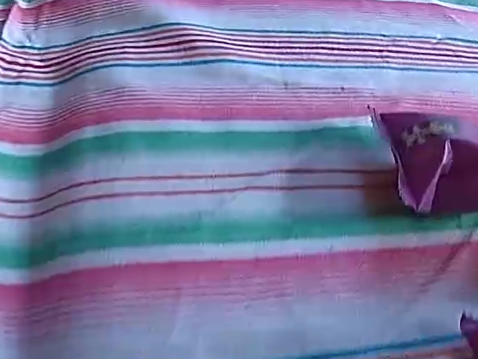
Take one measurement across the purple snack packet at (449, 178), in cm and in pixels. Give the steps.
Real span ~ 3.9 cm
Edge pixels: (449, 117), (449, 214)
Span in the image = 214 - 117 = 97 px
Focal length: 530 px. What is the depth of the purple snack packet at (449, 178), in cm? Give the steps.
Depth = focal length * real span / span in the image = 530 * 3.9 / 97 = 21.3 cm
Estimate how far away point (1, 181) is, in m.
0.194
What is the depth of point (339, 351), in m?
0.174
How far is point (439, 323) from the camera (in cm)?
18.8
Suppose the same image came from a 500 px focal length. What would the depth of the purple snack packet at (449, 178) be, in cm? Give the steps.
Depth = focal length * real span / span in the image = 500 * 3.9 / 97 = 20.1 cm
